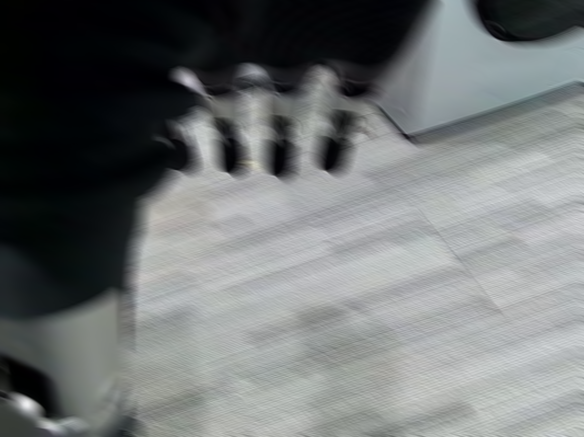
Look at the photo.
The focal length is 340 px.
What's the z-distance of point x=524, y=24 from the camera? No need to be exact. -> 772 mm
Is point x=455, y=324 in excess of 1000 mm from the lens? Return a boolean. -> false
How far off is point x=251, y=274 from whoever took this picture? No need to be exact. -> 753 mm
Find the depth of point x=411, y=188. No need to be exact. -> 860 mm
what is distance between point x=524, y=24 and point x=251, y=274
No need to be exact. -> 755 mm
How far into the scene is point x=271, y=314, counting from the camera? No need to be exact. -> 687 mm
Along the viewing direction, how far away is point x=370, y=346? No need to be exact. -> 627 mm
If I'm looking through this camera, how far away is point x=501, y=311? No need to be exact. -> 648 mm
